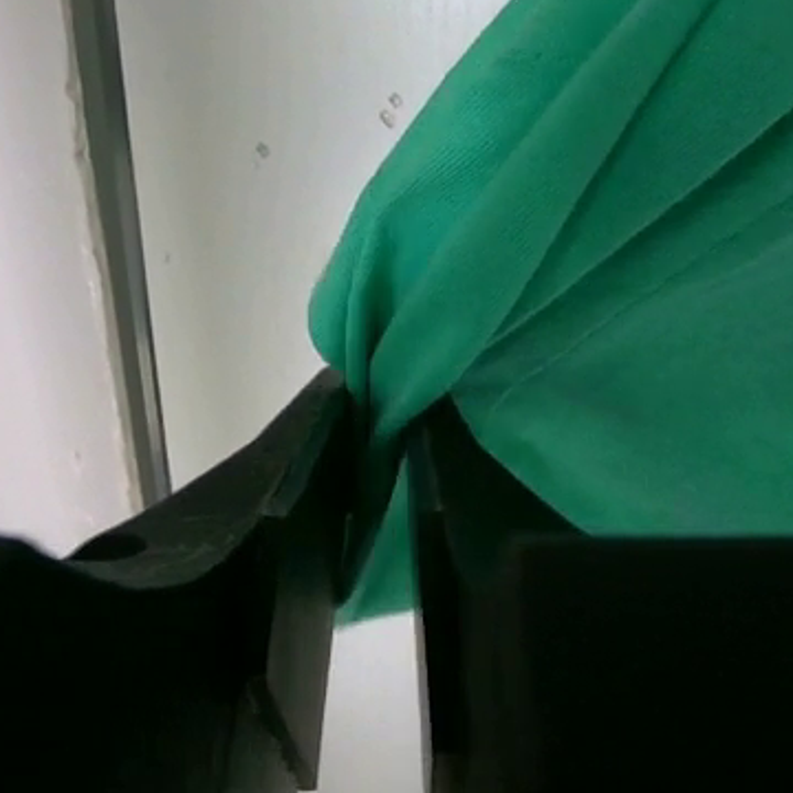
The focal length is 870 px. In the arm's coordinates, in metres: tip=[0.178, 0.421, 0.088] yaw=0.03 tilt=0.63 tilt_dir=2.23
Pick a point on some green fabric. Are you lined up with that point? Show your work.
Green fabric: at (732, 236)
Where the gripper would land if lowered straight down: (510, 250)
Offset right in the image ≈ 0.052 m
Offset up in the image ≈ 0.020 m
Image right, in the arm's axes = (cos(yaw), sin(yaw)) = (cos(0.03), sin(0.03)) = (1.000, 0.030)
Image up, in the arm's axes = (-sin(yaw), cos(yaw)) = (-0.030, 1.000)
Move = offset right · image right + offset up · image up = 0.052 · (1.000, 0.030) + 0.020 · (-0.030, 1.000) = (0.051, 0.022) m
Target = tip + move = (0.178, 0.421) + (0.051, 0.022) = (0.229, 0.443) m
Length of the move = √(0.051² + 0.022²) = 0.056 m
Lined up (within 0.02 m)? 0.056 ≥ 0.02, so no
